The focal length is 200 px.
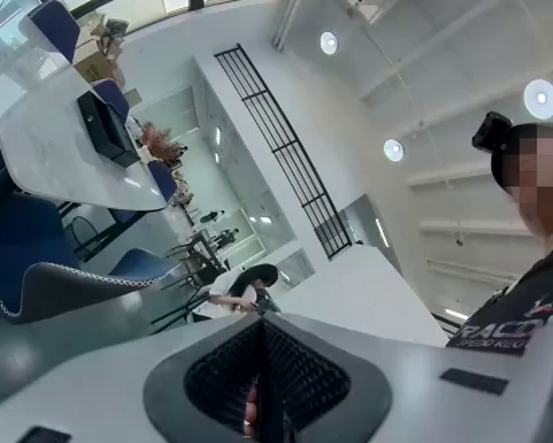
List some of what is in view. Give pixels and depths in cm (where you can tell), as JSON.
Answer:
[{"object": "box", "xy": [110, 129], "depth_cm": 57.4}, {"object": "table", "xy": [40, 121]}]

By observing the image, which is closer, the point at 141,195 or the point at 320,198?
the point at 141,195

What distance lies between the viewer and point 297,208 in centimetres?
462.7

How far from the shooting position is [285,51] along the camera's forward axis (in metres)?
4.36

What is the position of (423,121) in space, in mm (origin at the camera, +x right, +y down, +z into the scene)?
(3409, -2230, 3866)

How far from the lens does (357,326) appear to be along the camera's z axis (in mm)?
2754

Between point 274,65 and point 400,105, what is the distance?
3.27 meters

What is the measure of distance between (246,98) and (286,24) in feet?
7.03

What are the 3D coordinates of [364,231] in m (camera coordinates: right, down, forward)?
(2.381, 0.282, 5.342)

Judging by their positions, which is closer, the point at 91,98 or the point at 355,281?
the point at 91,98

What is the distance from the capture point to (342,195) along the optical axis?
4.94 metres

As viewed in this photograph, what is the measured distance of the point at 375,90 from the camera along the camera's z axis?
174.06 inches

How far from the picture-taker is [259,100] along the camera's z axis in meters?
4.35

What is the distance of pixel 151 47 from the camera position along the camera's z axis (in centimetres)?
282.4

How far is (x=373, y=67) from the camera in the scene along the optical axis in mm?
3947

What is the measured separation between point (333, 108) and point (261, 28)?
9.023 ft

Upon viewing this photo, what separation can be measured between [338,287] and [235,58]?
224.95 inches

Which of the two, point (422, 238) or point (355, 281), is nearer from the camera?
point (355, 281)
